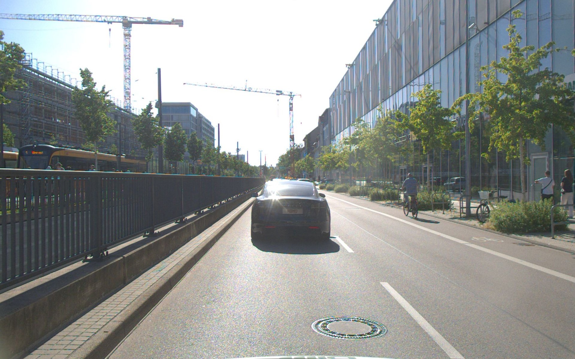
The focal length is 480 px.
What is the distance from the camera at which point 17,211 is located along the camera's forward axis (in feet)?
13.0

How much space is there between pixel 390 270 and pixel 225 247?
4.04m

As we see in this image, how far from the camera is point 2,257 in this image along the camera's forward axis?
12.2ft

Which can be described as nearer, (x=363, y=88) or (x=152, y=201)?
(x=152, y=201)

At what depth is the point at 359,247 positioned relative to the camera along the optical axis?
10.6m

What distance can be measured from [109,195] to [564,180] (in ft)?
55.0

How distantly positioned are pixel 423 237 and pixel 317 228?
11.1ft

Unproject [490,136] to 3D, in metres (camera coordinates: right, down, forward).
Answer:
(6.83, -1.32, 16.61)

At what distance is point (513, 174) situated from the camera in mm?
23365

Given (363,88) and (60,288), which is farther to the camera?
(363,88)

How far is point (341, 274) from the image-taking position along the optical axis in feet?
24.8

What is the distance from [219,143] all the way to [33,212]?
7588 centimetres

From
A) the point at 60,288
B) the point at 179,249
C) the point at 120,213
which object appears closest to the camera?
the point at 60,288

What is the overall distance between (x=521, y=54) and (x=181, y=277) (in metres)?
12.6

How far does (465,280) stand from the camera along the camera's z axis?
722cm

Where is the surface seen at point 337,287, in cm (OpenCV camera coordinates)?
(61, 141, 641)

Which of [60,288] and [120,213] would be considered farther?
[120,213]

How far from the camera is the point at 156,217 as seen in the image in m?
8.38

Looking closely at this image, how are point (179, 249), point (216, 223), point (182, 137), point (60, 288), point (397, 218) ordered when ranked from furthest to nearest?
point (182, 137)
point (397, 218)
point (216, 223)
point (179, 249)
point (60, 288)

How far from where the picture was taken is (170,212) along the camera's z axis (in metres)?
9.43

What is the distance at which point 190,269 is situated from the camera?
7823 millimetres

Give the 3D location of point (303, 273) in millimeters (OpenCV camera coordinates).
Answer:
(170, 1443, 7530)

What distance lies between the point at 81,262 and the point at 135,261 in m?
1.06
